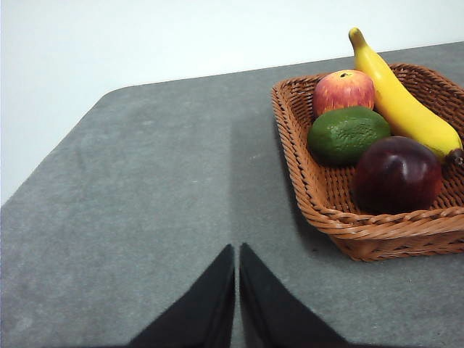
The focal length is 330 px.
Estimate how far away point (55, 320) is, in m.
0.242
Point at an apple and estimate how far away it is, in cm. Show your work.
Position in the image: (344, 90)
Endpoints: (313, 94), (373, 88)
Apparent span = √((373 − 313)² + (94 − 88)²) = 60 px
Actual span ≈ 6.5 cm
Distance = focal length × actual span ÷ apparent span = 330 × 6.5 ÷ 60 = 35.8 cm
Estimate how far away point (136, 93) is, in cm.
68.5
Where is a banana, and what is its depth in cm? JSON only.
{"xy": [407, 109], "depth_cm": 34.3}
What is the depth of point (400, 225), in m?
0.200
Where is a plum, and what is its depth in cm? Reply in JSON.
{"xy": [397, 174], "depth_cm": 24.1}
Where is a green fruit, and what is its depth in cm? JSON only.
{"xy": [346, 135], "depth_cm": 31.3}
